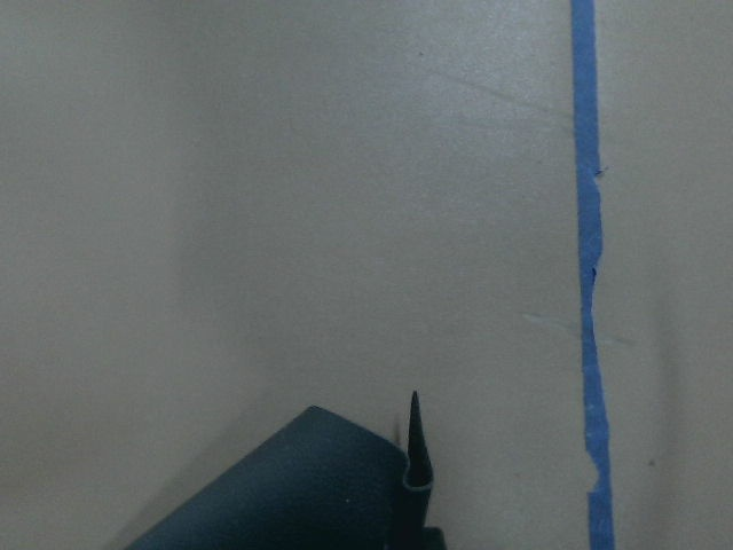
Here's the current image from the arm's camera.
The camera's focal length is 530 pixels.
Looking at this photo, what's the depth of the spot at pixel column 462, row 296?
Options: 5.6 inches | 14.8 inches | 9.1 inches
9.1 inches

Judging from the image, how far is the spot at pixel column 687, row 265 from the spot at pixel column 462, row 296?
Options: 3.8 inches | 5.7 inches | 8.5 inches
3.8 inches

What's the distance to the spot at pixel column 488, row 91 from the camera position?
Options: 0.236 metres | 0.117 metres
0.236 metres

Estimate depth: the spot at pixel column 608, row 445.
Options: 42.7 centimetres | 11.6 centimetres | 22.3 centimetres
22.3 centimetres

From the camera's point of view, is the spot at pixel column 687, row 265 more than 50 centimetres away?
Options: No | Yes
No

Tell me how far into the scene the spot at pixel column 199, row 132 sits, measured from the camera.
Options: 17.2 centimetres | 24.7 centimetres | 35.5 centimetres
24.7 centimetres

